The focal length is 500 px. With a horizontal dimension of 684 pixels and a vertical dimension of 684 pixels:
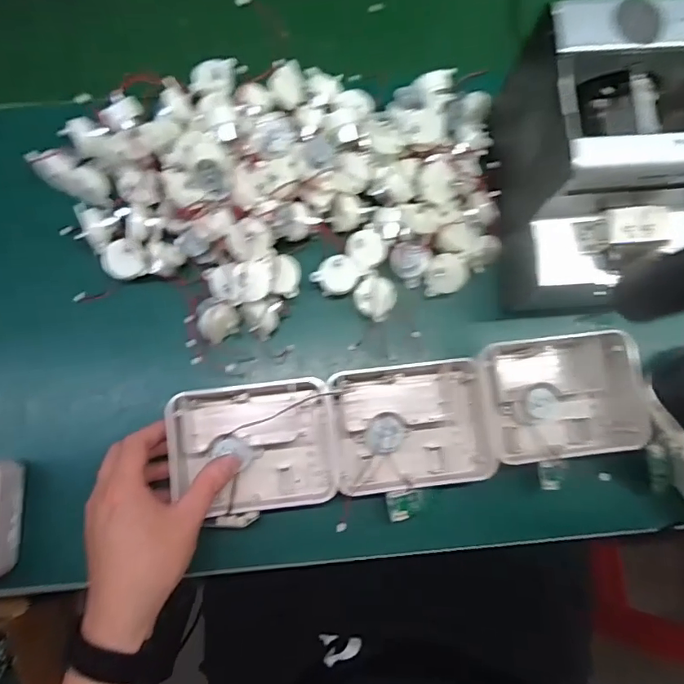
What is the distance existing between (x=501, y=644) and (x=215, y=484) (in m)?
0.305

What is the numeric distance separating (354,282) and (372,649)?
0.345 metres

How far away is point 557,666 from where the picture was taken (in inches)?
17.01

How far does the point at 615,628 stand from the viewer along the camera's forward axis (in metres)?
0.893

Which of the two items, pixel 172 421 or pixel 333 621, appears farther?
pixel 333 621

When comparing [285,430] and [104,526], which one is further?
[285,430]

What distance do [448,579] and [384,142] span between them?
404 millimetres

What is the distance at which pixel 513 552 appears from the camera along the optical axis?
471 millimetres

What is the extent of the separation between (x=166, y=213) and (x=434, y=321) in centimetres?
25.1

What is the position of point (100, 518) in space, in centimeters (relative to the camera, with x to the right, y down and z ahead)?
(-16.8, 12.3, 33.6)

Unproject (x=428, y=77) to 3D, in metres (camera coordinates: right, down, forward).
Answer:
(0.077, -0.236, 0.471)

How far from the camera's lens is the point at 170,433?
15.25 inches

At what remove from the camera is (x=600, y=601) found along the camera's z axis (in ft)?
3.006

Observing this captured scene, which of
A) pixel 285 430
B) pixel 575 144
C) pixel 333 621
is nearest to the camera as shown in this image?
pixel 575 144

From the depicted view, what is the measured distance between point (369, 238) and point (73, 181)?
26.3 centimetres

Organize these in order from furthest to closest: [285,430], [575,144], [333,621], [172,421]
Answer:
1. [333,621]
2. [285,430]
3. [172,421]
4. [575,144]

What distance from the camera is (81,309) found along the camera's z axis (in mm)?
481

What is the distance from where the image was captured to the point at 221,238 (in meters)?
0.406

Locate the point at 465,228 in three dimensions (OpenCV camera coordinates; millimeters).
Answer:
(103, -94, 436)

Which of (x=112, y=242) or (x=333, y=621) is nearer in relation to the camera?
(x=112, y=242)

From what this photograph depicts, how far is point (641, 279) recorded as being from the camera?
312mm

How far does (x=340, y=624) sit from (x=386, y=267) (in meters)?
0.344

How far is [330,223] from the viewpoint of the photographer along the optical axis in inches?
18.09
